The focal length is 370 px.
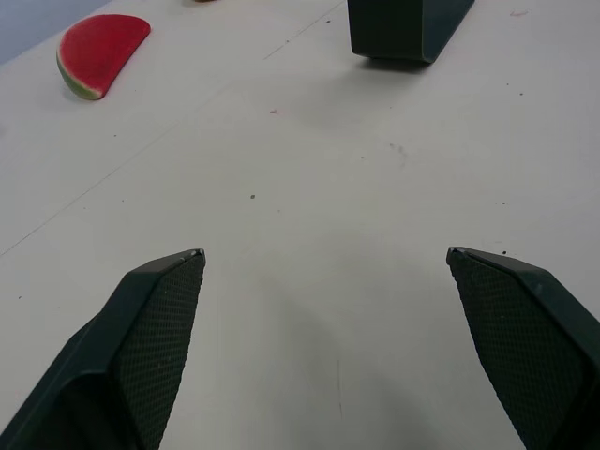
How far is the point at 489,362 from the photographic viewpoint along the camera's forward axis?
3.24 inches

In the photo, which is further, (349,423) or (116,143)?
(116,143)

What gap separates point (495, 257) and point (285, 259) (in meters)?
0.108

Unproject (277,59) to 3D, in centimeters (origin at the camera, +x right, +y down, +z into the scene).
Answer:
(-1.7, -14.2, 31.6)

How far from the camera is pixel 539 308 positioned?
6.5 centimetres

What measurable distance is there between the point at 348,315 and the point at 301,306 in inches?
0.84

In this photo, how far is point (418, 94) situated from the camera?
238 mm

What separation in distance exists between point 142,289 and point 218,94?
0.886 feet

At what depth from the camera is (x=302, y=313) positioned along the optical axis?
0.159 metres

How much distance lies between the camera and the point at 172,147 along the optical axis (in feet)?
0.906

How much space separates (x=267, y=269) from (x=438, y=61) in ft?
0.634

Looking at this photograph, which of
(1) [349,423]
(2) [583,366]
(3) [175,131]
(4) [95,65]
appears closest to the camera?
(2) [583,366]

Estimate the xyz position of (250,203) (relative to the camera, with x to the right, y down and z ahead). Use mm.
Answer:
(-27, -12, 215)

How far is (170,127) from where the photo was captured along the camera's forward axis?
29.6 cm

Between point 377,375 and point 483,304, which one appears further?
point 377,375

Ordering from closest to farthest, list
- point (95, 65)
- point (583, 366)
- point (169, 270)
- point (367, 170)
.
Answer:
point (583, 366) → point (169, 270) → point (367, 170) → point (95, 65)

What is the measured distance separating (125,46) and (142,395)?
43.1cm

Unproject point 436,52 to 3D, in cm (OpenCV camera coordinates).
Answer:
(9.5, -11.7, 24.6)

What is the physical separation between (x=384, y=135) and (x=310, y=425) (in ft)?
0.533

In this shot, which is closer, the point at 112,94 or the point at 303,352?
the point at 303,352

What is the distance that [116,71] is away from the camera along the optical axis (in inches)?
14.87

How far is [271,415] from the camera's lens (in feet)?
0.437

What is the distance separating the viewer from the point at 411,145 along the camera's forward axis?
0.210 meters
